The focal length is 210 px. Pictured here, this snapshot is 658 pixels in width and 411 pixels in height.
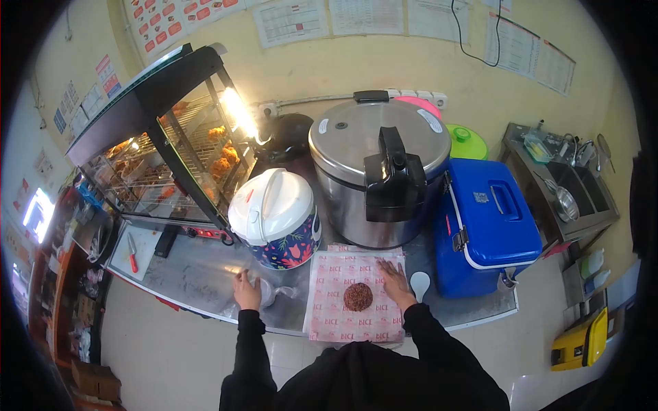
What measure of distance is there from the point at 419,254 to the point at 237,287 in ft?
1.840

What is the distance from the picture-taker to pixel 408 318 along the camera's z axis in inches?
17.42

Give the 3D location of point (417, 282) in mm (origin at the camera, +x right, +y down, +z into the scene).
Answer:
(277, 234, 553)

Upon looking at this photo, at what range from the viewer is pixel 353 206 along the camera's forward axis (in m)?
0.595

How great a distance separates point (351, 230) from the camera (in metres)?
0.658

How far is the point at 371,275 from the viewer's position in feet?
1.972

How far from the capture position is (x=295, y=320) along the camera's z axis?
530 millimetres

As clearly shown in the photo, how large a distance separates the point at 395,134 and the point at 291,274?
51.2cm

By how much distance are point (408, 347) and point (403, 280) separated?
0.195 metres

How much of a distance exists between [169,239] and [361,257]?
32.38 inches

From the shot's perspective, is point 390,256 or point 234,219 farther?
point 390,256

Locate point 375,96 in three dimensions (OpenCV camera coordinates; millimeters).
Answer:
(162, -338, 591)

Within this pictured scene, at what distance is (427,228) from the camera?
660 mm

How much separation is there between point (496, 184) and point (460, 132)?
0.223 meters

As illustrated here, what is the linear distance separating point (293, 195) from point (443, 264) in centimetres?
46.2

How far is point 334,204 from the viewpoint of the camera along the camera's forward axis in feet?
1.967

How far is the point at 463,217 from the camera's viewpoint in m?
0.390

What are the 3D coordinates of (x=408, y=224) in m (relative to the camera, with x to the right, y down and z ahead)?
(0.259, 0.063, 0.613)

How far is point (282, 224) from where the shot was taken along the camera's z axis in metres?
0.552
